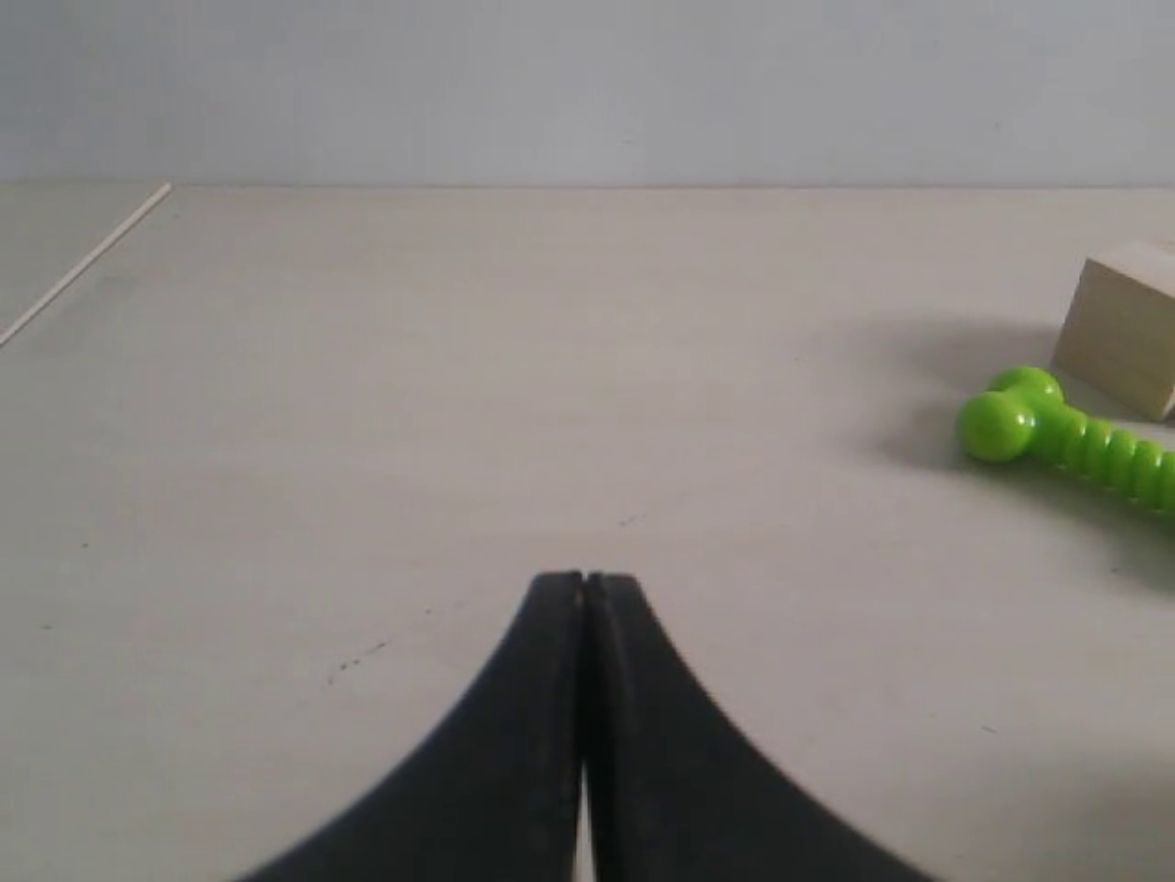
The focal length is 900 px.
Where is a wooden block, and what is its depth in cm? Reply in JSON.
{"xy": [1124, 329], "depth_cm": 42.6}
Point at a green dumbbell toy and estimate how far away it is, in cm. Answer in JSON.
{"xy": [1074, 440], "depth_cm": 38.4}
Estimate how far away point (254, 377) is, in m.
0.479
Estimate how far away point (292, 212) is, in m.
0.649
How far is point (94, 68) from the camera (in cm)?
64.0
